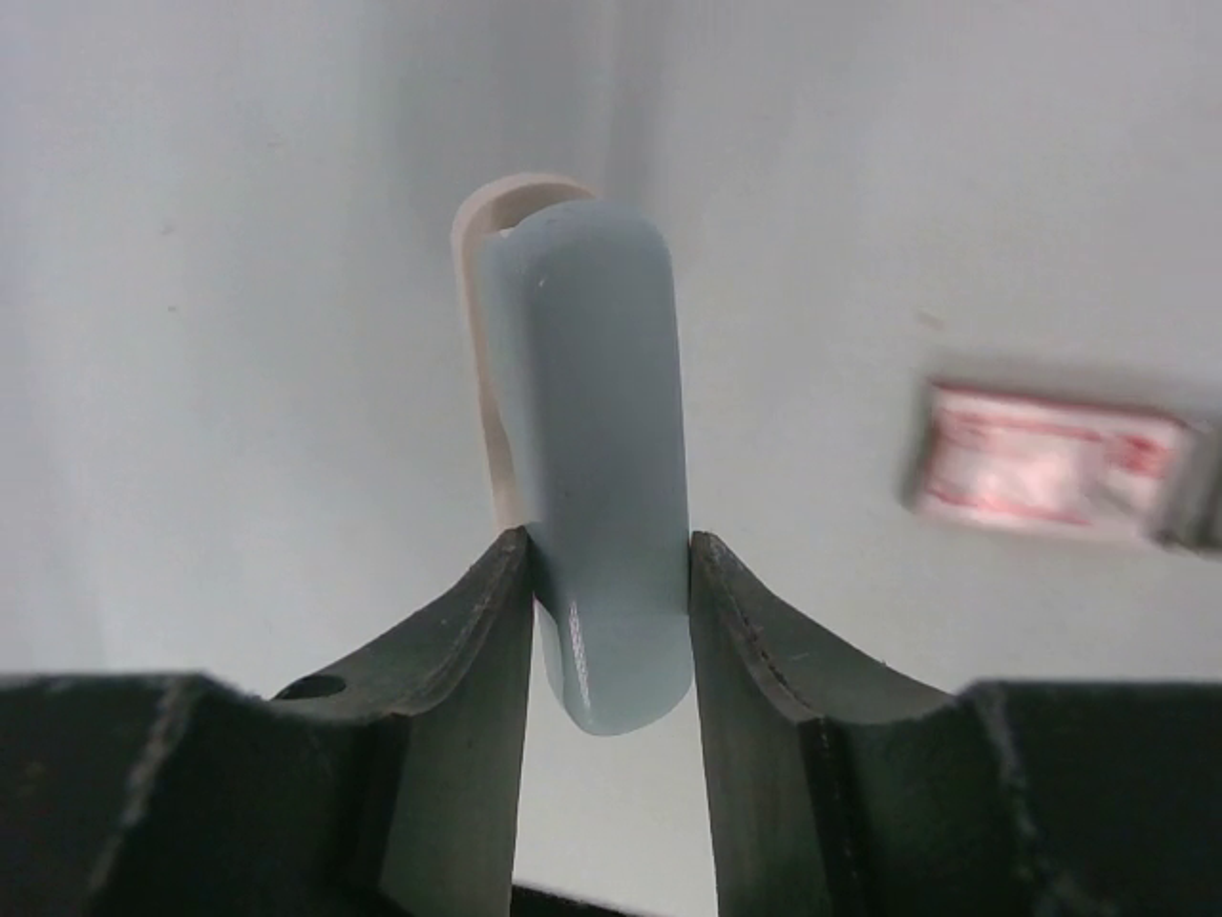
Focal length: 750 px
[request] Does the red-and-white box surpass 0.6 inches in width? True or false?
[reply] true
[request] how long is the red-and-white box actually, not in the image
[reply] approximately 2.7 inches
[request] Depth of the red-and-white box from the viewer?
[reply] approximately 8.6 inches
